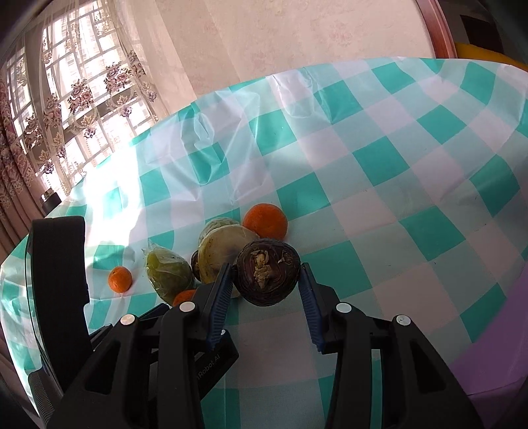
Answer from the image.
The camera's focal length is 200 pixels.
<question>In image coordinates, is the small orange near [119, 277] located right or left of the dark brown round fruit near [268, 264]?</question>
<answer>left</answer>
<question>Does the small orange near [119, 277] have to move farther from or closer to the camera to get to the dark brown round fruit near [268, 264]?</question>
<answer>closer</answer>
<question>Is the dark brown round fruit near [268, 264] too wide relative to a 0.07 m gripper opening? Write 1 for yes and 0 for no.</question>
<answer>0</answer>
